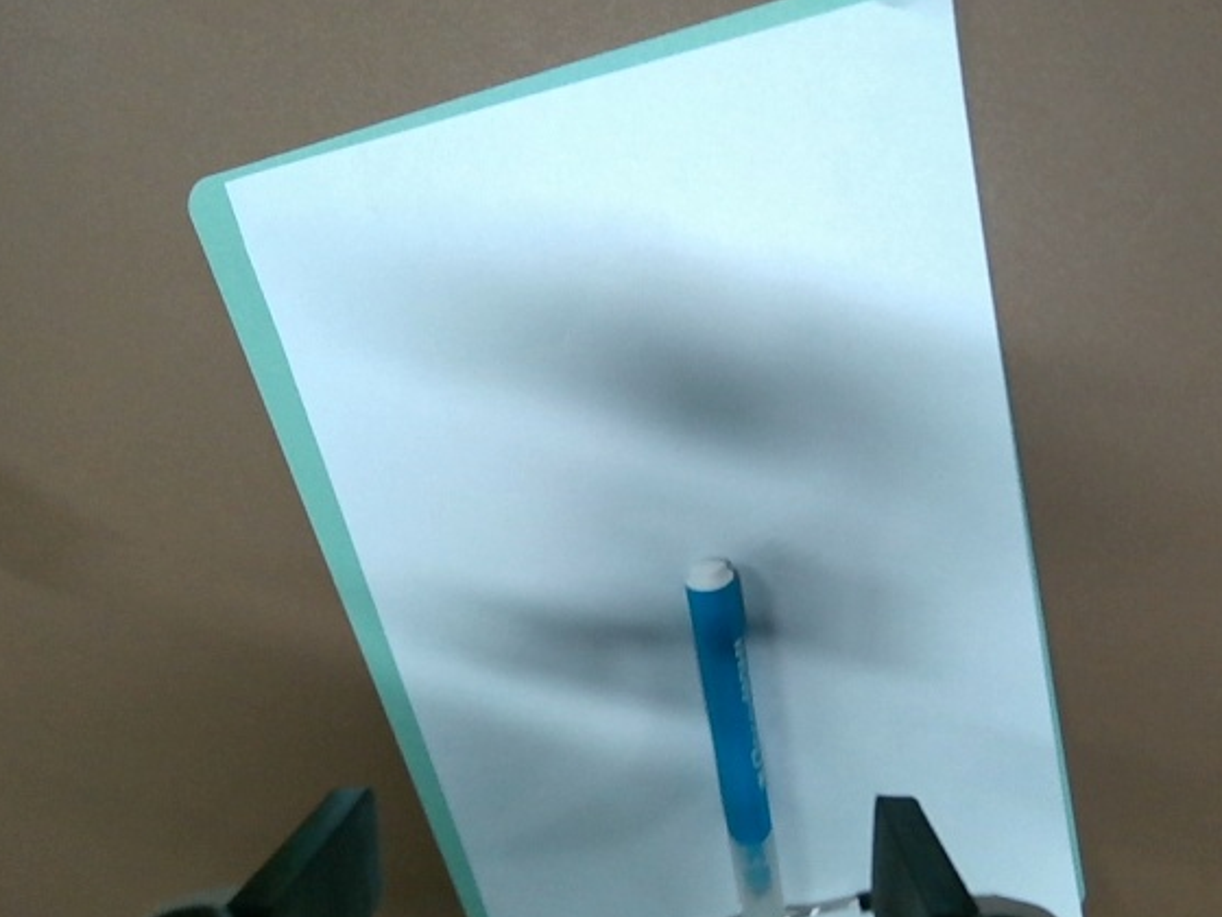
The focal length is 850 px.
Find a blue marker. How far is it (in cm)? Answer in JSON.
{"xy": [714, 586], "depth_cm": 25.9}
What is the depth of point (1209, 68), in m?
0.223
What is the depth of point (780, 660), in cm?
27.7
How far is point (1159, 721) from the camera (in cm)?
27.6
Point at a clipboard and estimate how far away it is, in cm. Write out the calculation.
Pixel: (618, 317)
Endpoints: (323, 551), (1013, 449)
Size in the image = √((1013 − 323)² + (551 − 449)²) = 697 px
Real size ≈ 22.2 cm
Depth = focal length × real size ÷ size in the image = 850 × 22.2 ÷ 697 = 27.1 cm
